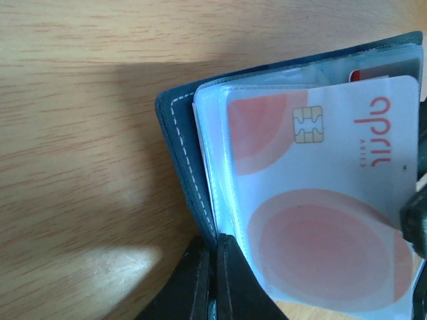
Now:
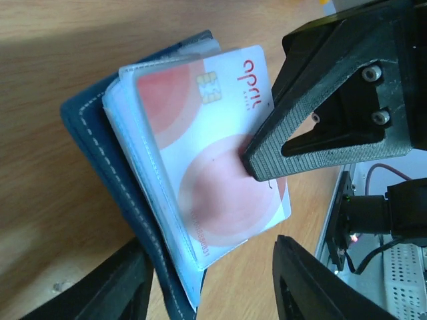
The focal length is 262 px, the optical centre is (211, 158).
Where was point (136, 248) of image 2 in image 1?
on the gripper
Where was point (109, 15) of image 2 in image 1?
[284, 24]
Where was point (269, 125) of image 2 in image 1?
moved
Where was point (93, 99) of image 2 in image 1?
moved
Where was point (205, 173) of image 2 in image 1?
moved
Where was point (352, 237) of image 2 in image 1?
out of view
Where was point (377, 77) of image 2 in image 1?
out of view
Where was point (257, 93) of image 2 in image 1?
moved
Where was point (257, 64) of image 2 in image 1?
moved
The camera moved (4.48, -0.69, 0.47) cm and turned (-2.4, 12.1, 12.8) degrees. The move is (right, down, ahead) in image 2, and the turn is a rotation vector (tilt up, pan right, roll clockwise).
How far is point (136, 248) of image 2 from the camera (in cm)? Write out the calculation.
In image 1: it moves with the camera, so can't triangulate
Depth ≈ 8.2 cm
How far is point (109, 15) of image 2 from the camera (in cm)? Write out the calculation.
In image 1: (284, 24)
Lens distortion: small
Corrected for the turn = (284, 24) rotated by (2.4, -12.1, -12.8) degrees = (196, 6)
Shift in x = 196 - 109 = 87 px
Pixels from centre = 196 - 211 = -15 px
Depth = (focal length · move right - pixels from centre · move ahead) / shift = (262 · 4.48 - (-15) · 0.47) / 87 = (1173.76 - (-7.05)) / 87 = 1180.81 / 87 = 13.6 cm
